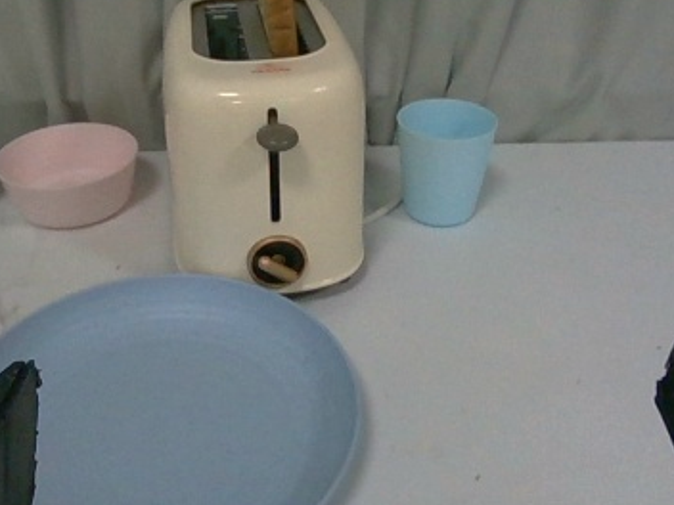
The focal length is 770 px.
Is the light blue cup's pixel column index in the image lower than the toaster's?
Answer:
no
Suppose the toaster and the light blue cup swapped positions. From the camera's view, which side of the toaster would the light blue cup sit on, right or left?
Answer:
left
